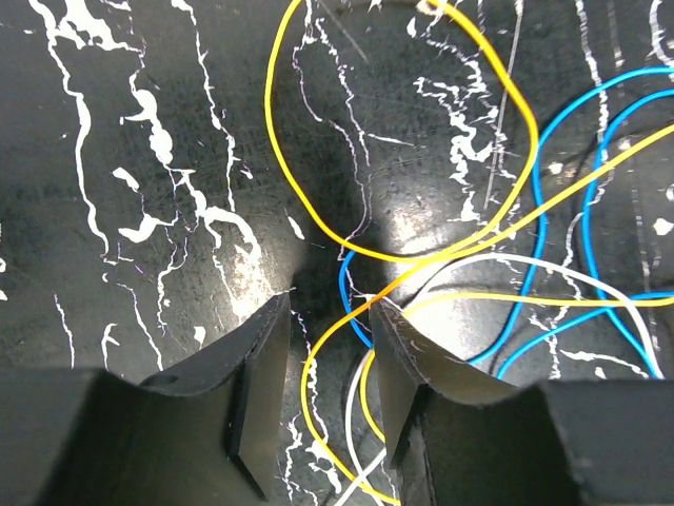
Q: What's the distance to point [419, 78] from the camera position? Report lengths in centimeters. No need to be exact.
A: The camera is 15 centimeters from point [419, 78].
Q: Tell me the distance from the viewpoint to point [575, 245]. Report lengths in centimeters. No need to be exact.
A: 16 centimeters, roughly.
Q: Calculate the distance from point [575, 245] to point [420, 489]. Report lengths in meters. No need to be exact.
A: Best guess: 0.12 meters.
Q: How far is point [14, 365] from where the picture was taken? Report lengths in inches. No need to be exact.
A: Roughly 7 inches.
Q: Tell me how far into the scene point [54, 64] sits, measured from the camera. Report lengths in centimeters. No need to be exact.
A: Somewhere near 15 centimeters.
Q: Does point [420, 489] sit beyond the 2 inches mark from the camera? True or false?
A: true
